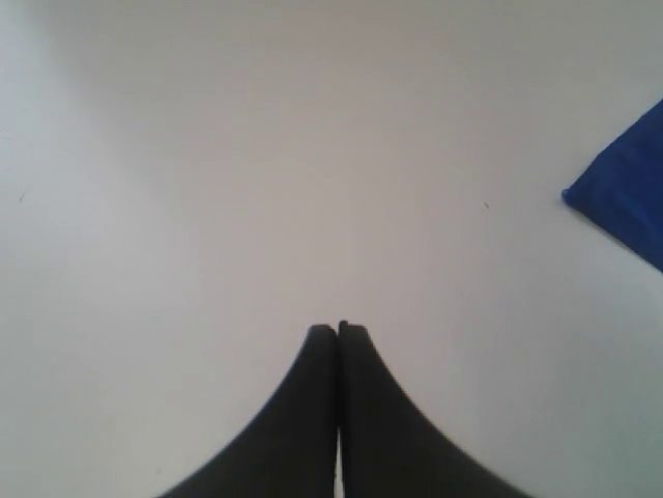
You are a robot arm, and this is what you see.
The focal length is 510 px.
Input: Tell me if the spot at pixel (340, 127) is beyond 77 cm from the camera. (yes/no)
Output: No
Input: Distance between the blue towel located at (630, 203) and the spot at pixel (262, 304) please
Reply in plain English.
Output: Straight-line distance, the blue towel located at (630, 203) to the spot at pixel (262, 304): 27.4 cm.
Input: Is the spot at pixel (396, 111) or the blue towel located at (630, 203) the nearer one? Use a full sentence.
Output: In this photo, of the spot at pixel (396, 111) and the blue towel located at (630, 203), the one closer to the camera is the blue towel located at (630, 203).
Input: Not the pixel distance, the real one: how far is the spot at pixel (205, 180) from the spot at pixel (519, 104)? Use a full sentence.
Output: The direct distance between the spot at pixel (205, 180) and the spot at pixel (519, 104) works out to 27.5 cm.
Input: Relative to the camera, is the spot at pixel (519, 104) farther off than the spot at pixel (262, 304)? (yes/no)
Output: Yes
